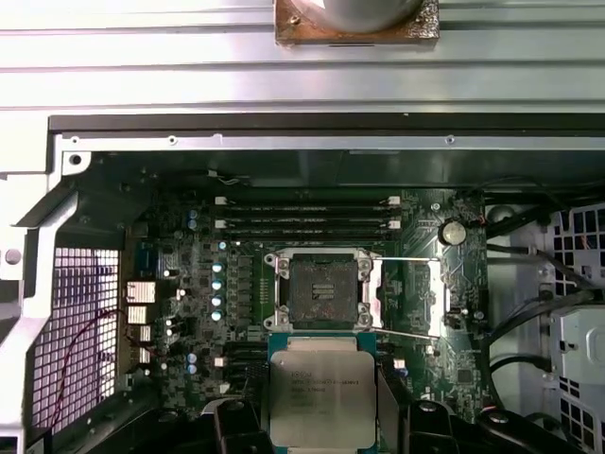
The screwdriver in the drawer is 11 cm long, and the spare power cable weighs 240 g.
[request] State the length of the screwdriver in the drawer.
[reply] 11 cm
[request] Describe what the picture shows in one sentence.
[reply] A gripper holds a processor over a green motherboard inside a computer case, with an empty-looking socket, memory slots and black cables in view.
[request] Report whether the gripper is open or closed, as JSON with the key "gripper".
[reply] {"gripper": "closed"}
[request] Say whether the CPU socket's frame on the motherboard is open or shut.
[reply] open
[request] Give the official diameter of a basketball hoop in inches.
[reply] 18 inches
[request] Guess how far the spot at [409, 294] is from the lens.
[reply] 0.326 metres
